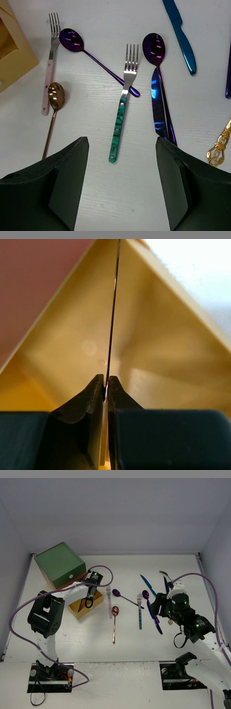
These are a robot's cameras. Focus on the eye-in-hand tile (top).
Prompt: What's the z-distance of the teal-handled fork located at (122, 112) from the camera?
Response: Roughly 33.2 cm

Prompt: i need the depth for the pink-handled fork located at (51, 57)
Response: Roughly 39.2 cm

Prompt: Which side of the fingers is the dark blue knife located at (158, 108) on, and how far over?
Response: 6.4 cm to the right

Prompt: From the jaws, how far left or right is the purple spoon located at (154, 48)?
Response: 5.6 cm to the right

Prompt: What's the left-right separation from the fingertips to the copper spoon located at (55, 96)?
Response: 12.4 cm to the left

Prompt: Would the gripper have to move left or right to meet the pink-handled fork located at (51, 57)?
Response: Left

